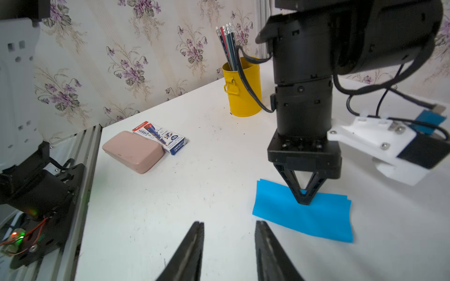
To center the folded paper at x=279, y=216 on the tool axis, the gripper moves 7.4 cm to the right and 10.4 cm down.
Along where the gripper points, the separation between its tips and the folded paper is 9.3 cm.
